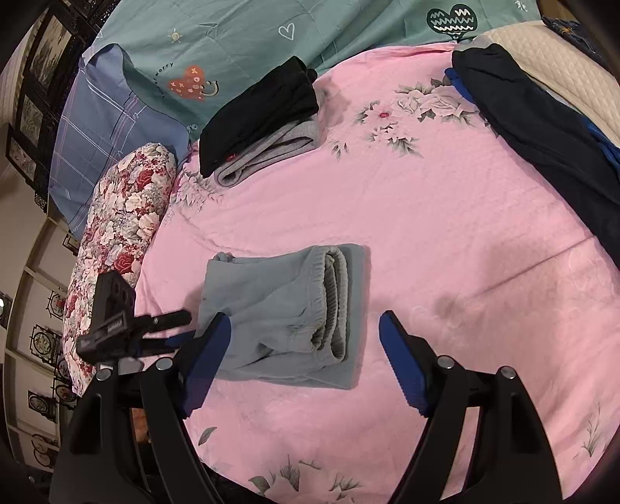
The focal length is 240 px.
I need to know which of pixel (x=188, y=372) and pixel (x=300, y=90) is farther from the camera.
Probably pixel (x=300, y=90).

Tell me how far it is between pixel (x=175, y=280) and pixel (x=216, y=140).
Estimated: 11.1 inches.

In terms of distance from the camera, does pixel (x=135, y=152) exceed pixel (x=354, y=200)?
Yes

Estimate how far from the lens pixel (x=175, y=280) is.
Its depth is about 16.6 inches.

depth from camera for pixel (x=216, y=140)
Somewhere near 15.3 inches.

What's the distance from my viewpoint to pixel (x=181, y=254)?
It's roughly 17.8 inches from the lens.

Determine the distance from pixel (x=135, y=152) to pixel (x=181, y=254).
Just about 18.5 inches.

